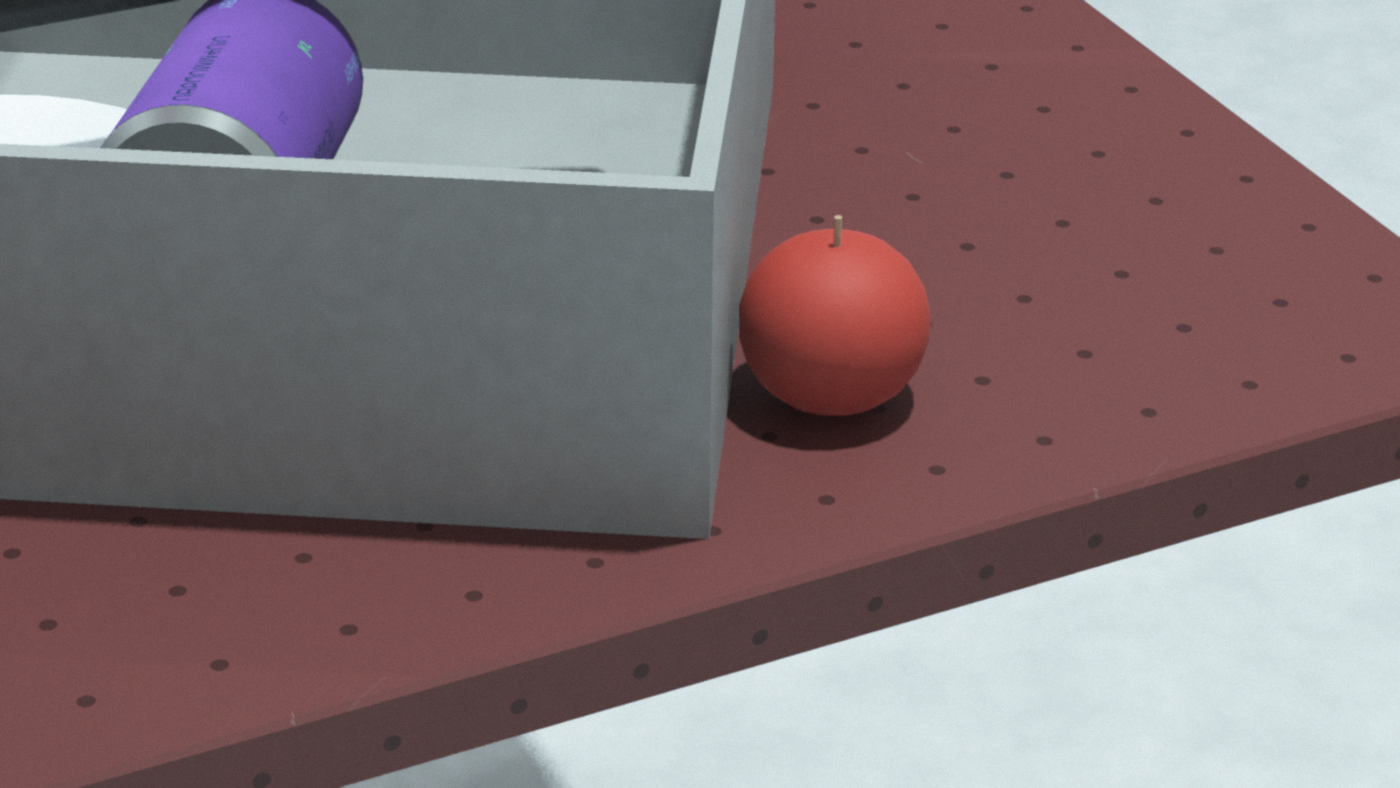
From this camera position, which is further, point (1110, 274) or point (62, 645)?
point (1110, 274)

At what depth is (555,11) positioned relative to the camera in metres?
1.171

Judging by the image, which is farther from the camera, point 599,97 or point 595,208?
point 599,97

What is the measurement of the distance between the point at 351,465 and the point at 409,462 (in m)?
0.018

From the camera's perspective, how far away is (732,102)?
937 mm

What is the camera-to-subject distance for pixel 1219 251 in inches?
42.73

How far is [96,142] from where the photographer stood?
1.109m

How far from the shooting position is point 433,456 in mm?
929

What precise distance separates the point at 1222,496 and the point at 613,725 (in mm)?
1095

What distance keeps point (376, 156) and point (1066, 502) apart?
1.030 ft

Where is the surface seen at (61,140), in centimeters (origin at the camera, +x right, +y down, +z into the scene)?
(-22.9, -9.1, 111.2)

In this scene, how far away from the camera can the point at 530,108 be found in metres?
1.165

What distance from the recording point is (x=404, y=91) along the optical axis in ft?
3.856

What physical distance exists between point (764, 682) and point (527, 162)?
0.997m

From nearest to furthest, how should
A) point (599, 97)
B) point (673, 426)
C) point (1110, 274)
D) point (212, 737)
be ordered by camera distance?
point (212, 737) < point (673, 426) < point (1110, 274) < point (599, 97)

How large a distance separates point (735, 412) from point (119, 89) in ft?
1.037

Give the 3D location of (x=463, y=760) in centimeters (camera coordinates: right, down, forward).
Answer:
(-15.3, 23.7, 200.9)

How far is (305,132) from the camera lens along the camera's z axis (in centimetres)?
99.7

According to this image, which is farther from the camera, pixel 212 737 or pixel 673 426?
pixel 673 426

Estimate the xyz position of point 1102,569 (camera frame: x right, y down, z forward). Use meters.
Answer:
(0.284, 0.124, 2.192)

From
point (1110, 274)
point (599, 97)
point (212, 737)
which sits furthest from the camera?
point (599, 97)

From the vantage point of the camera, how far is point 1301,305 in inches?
41.54

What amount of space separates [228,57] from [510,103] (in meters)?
0.186
